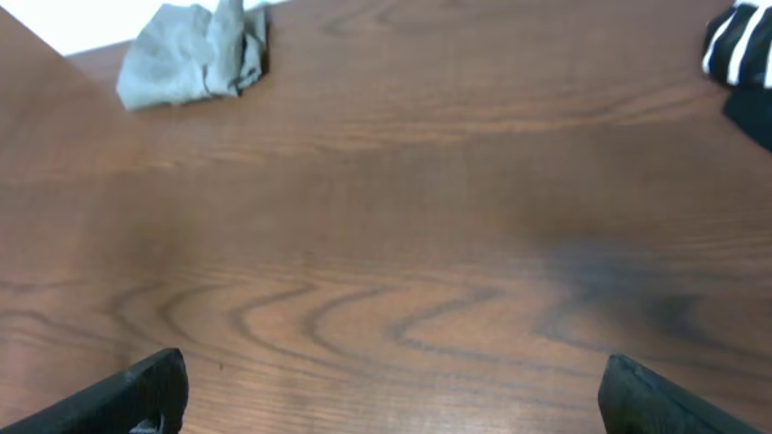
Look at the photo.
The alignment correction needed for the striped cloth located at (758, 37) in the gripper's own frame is 299 mm right and 74 mm up.
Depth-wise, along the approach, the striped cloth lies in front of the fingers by 311 mm.
